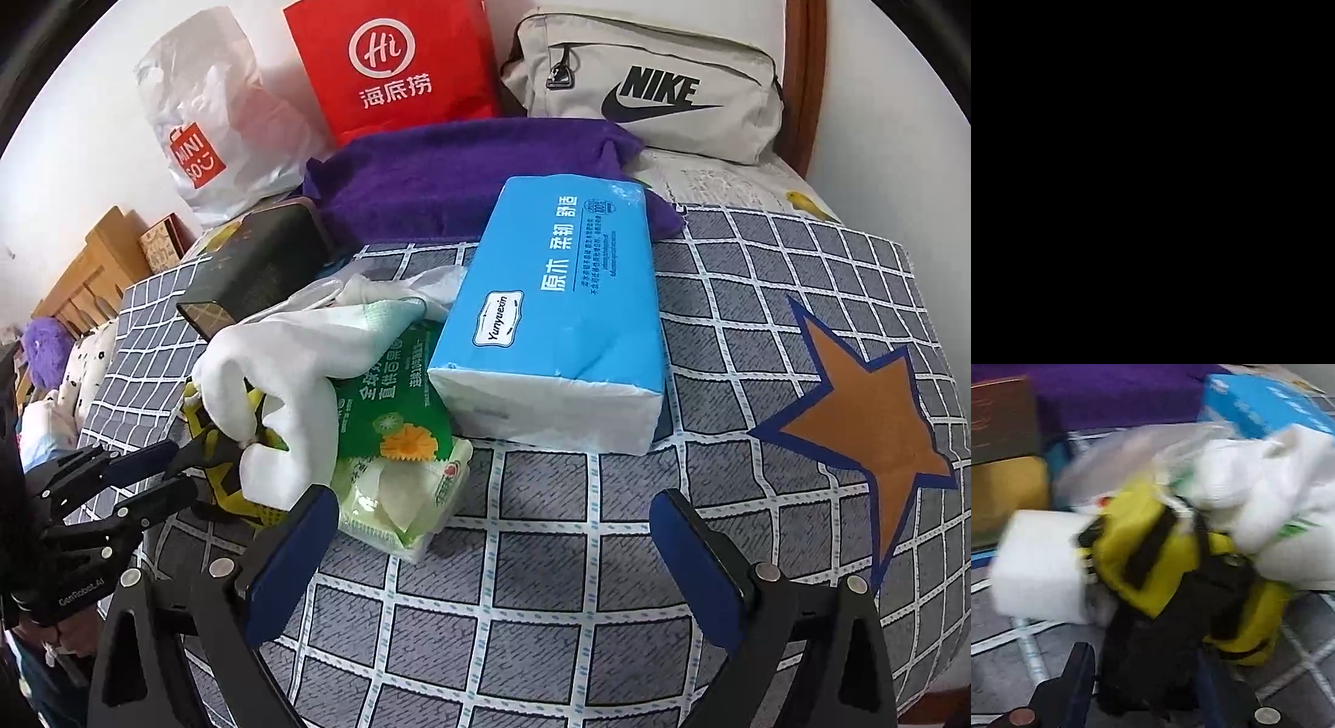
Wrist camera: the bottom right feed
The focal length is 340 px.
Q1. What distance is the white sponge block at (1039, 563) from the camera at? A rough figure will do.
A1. roughly 14 centimetres

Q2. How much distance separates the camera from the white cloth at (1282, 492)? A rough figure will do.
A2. roughly 13 centimetres

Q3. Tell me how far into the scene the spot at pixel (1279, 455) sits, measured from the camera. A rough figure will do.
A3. roughly 13 centimetres

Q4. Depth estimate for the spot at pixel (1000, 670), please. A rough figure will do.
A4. roughly 14 centimetres

